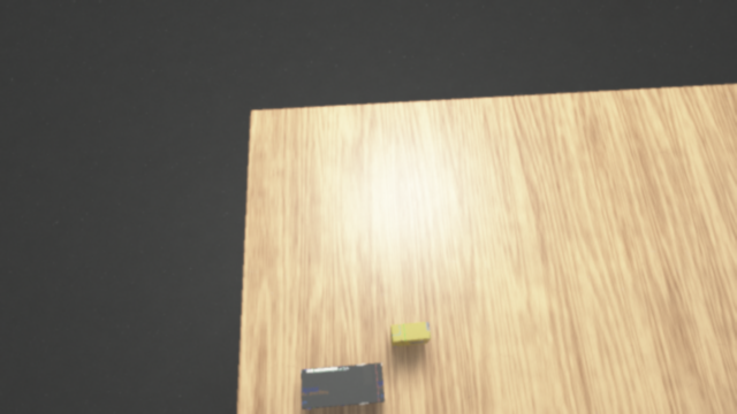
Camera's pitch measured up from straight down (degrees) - 21 deg
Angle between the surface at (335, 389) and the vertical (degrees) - 90 deg
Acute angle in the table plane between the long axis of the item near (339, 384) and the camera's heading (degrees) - 89 deg
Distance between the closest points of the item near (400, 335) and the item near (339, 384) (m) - 0.02 m
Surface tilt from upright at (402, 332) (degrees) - 90 deg
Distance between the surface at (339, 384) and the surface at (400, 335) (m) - 0.09 m
